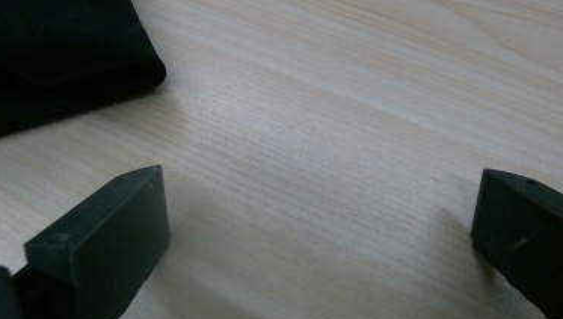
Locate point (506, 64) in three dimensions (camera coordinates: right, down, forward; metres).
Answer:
(0.090, -0.038, 0.127)

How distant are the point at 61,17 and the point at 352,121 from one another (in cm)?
12.9

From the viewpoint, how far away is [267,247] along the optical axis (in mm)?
98

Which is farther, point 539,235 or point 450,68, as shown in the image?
point 450,68

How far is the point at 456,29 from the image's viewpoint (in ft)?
0.446

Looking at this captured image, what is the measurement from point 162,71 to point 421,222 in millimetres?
106

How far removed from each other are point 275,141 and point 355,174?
0.029 m

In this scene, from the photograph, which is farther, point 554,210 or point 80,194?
point 80,194

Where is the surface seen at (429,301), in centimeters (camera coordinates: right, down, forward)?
(4.1, 4.0, 9.1)

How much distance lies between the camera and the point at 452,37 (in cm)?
13.4

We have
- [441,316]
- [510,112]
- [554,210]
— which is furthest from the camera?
[510,112]

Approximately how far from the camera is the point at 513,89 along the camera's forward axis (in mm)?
121

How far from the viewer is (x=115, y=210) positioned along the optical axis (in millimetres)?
63

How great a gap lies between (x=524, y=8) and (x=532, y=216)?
0.123m

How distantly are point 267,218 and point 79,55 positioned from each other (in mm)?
97

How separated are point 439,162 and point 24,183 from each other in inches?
5.36

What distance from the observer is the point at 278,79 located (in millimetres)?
125

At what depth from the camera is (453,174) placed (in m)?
0.107

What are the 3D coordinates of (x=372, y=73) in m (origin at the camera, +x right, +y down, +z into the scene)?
(0.035, -0.033, 0.126)

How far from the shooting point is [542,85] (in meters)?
0.122

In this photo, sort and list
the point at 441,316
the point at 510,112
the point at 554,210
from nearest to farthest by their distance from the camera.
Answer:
the point at 554,210, the point at 441,316, the point at 510,112

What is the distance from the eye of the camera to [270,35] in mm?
135

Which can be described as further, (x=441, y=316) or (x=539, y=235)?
(x=441, y=316)
